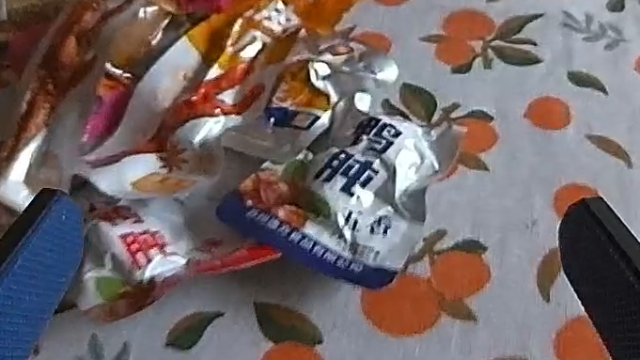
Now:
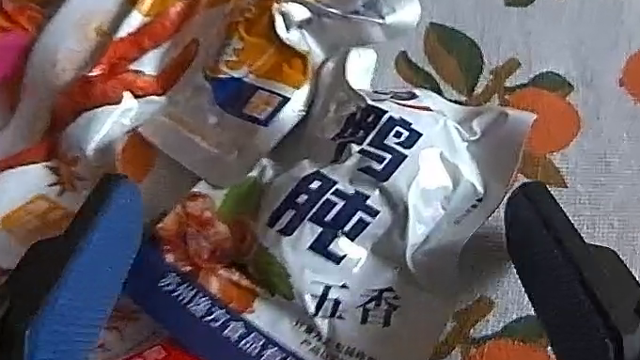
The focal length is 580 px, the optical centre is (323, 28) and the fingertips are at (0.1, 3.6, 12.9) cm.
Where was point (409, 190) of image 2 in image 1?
[396, 160]
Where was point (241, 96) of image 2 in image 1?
[288, 116]
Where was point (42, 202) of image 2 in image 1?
[157, 175]
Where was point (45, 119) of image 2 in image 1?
[154, 127]
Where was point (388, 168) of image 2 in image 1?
[384, 148]
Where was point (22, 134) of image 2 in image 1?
[130, 138]
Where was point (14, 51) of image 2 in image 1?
[122, 87]
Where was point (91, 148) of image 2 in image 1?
[196, 142]
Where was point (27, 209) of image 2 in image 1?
[148, 178]
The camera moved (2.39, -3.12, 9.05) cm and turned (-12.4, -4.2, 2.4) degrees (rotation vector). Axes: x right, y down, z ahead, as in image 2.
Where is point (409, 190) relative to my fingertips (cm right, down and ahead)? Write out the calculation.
Same point in image 1: (396, 160)
Lens distortion: small
Corrected for the turn = (396, 160) rotated by (12.4, 4.2, -2.4) degrees = (440, 29)
Parallax in y = 29 − 190 = -161 px
Pixels from centre = 29 − 28 = 1 px
Depth = (focal length × move down − pixels from centre × move ahead) ÷ parallax = (580 × (-3.12) − 1 × 9.05) ÷ (-161) = (-1809.6 − 9.05) ÷ (-161) = -1818.65 ÷ (-161) = 11.3 cm
Right of the camera = (x − centre x) × depth ÷ focal length = (409 − 323) × 11.3 ÷ 580 = 1.7 cm
Down from the camera = (y − centre y) × depth ÷ focal length = (190 − 28) × 11.3 ÷ 580 = 3.2 cm
From the fingertips = (right, down, depth) − fingertips = (1.7, 3.2, 11.3) − (0.1, 3.6, 12.9) = (1.6, -0.4, -1.6) cm
Is that point where the fingertips would close? yes
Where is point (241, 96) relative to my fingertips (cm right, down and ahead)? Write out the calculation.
Same point in image 1: (288, 116)
Lens distortion: small
Corrected for the turn = (288, 116) rotated by (12.4, 4.2, -2.4) degrees = (332, -10)
Parallax in y = -10 − 96 = -106 px
Pixels from centre = -10 − 28 = -38 px
Depth = (focal length × move down − pixels from centre × move ahead) ÷ parallax = (580 × (-3.12) − (-38) × 9.05) ÷ (-106) = (-1809.6 − (-343.9)) ÷ (-106) = -1465.7 ÷ (-106) = 13.8 cm
Right of the camera = (x − centre x) × depth ÷ focal length = (241 − 323) × 13.8 ÷ 580 = -2.0 cm
Down from the camera = (y − centre y) × depth ÷ focal length = (96 − 28) × 13.8 ÷ 580 = 1.6 cm
From the fingertips = (right, down, depth) − fingertips = (-2.0, 1.6, 13.8) − (0.1, 3.6, 12.9) = (-2.1, -2.0, 0.9) cm
Is that point where the fingertips would close? maybe
